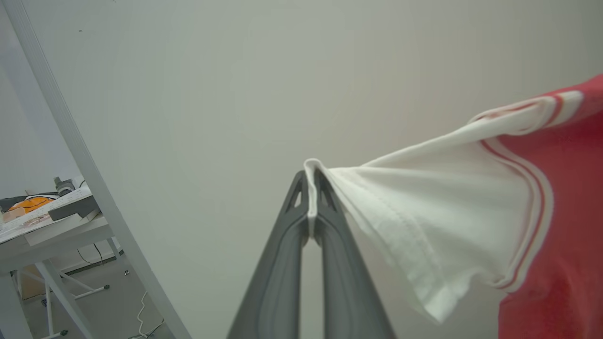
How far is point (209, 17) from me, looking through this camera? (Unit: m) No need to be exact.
0.27 meters.
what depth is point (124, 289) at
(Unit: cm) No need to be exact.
The camera is 149 centimeters from point (124, 289).
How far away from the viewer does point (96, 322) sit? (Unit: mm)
Somewhere near 1220 millimeters.
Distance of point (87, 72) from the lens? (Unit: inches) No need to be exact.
About 10 inches.
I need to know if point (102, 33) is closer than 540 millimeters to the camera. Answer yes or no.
yes
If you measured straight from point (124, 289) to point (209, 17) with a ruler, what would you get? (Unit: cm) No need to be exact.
Straight line: 192 centimeters.
